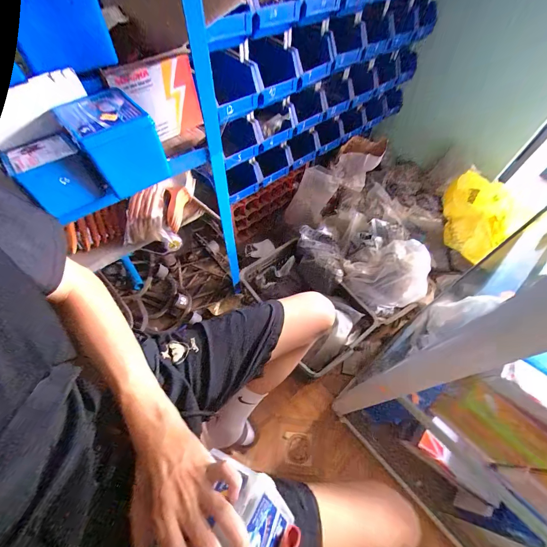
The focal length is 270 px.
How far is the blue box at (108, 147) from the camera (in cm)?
39.0
